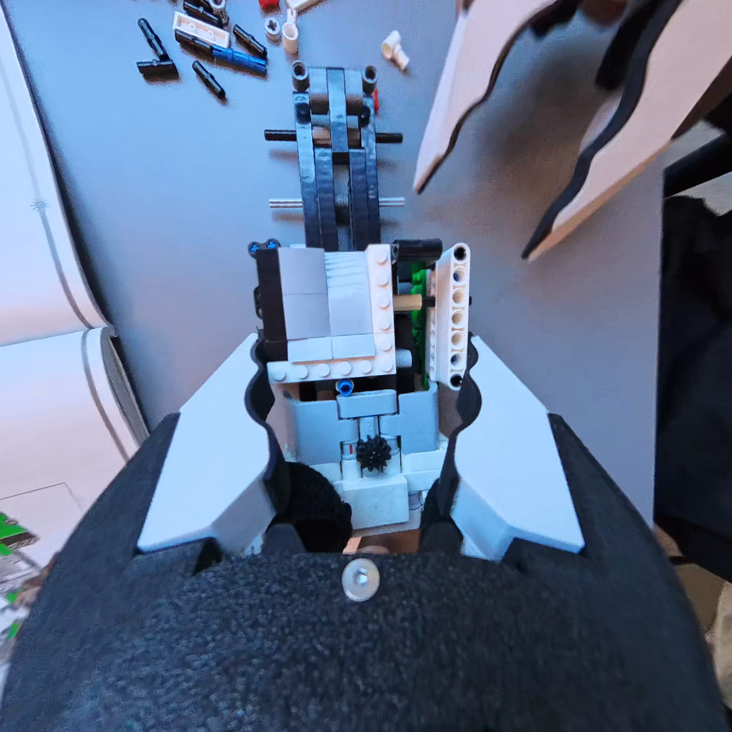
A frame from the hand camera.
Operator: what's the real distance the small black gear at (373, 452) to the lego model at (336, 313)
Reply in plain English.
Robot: The distance separating the small black gear at (373, 452) and the lego model at (336, 313) is roughly 5.4 centimetres.
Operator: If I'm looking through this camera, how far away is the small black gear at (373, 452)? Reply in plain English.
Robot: The camera is separated from the small black gear at (373, 452) by 11.5 centimetres.
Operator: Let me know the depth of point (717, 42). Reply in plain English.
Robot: The z-distance from the camera to point (717, 42) is 10.2 centimetres.
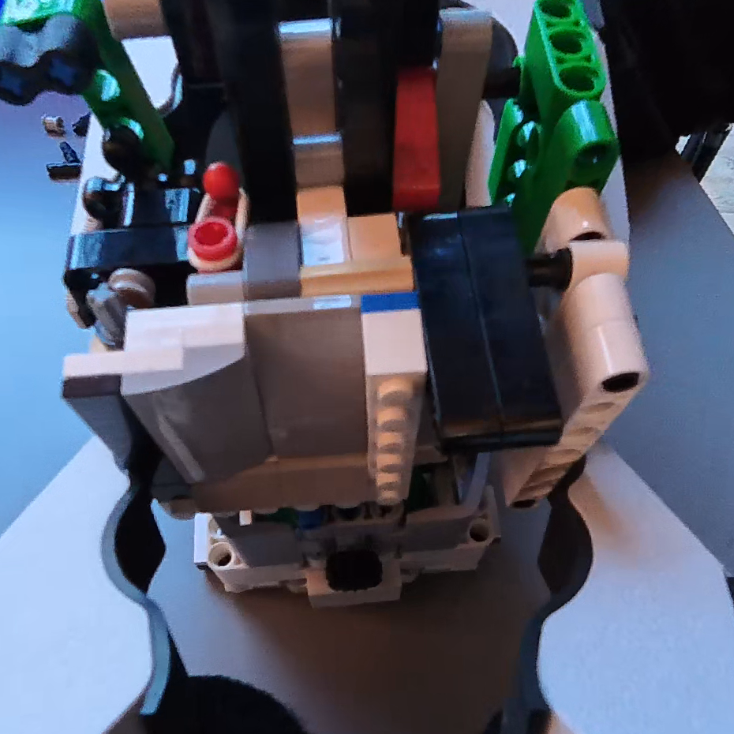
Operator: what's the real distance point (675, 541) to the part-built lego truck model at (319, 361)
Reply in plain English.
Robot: The distance separating point (675, 541) and the part-built lego truck model at (319, 361) is roughly 6.0 centimetres.
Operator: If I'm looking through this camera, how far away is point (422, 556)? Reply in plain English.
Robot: The camera is separated from point (422, 556) by 16.5 centimetres.
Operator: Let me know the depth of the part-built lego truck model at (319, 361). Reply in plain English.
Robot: The z-distance from the camera to the part-built lego truck model at (319, 361) is 9.4 centimetres.
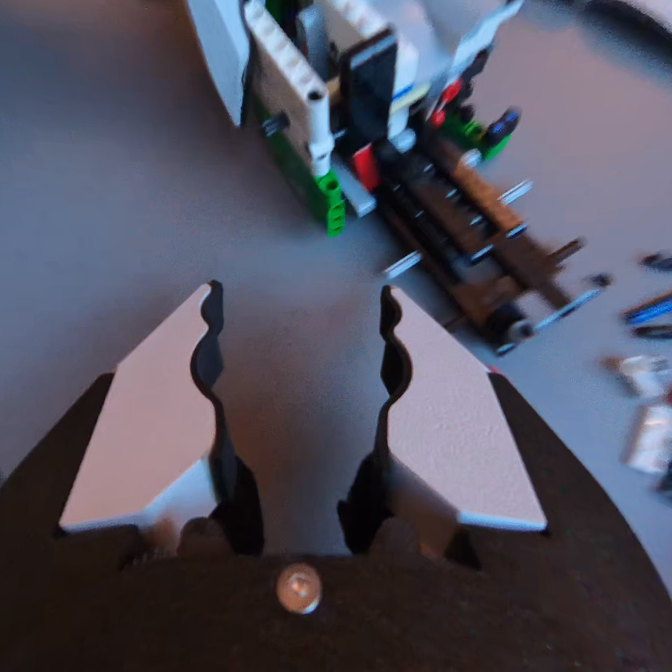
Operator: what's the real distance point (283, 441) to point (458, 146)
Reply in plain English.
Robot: The distance separating point (283, 441) and point (458, 146) is roughly 15.1 centimetres.
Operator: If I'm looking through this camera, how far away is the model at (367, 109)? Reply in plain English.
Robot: The camera is separated from the model at (367, 109) by 12.1 centimetres.
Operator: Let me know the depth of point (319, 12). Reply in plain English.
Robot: The z-distance from the camera to point (319, 12) is 12.7 centimetres.
